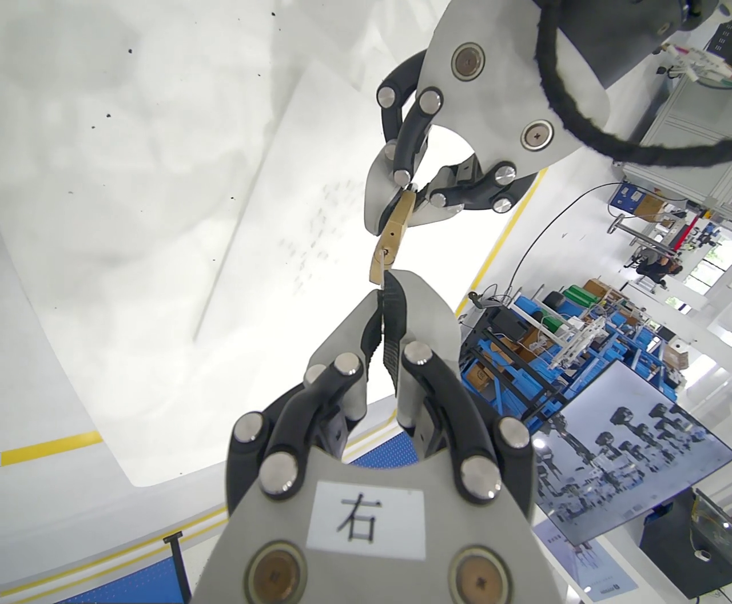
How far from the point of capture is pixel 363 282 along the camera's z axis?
37.2cm

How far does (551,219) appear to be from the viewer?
2435 millimetres

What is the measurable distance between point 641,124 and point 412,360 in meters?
3.658

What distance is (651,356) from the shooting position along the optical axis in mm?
4613

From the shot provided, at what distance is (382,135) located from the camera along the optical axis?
25.7cm

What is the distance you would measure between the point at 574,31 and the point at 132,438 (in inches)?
21.04

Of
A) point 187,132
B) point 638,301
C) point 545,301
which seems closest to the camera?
point 187,132

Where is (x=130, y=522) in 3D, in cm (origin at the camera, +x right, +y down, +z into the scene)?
(-176.1, 168.1, 172.5)

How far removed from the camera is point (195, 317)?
0.272m

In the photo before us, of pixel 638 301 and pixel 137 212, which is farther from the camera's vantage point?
pixel 638 301

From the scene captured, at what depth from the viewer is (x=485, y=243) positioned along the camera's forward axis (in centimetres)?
48.1

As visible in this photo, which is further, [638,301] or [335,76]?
[638,301]

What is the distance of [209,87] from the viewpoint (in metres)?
0.172

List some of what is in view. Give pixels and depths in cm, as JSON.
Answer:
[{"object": "small brass padlock", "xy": [394, 226], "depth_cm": 13.9}]

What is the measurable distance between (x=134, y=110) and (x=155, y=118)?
0.47 inches

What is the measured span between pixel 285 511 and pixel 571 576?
4.225 m

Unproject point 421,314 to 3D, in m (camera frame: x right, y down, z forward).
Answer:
(0.018, 0.009, 0.099)

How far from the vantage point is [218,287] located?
265mm
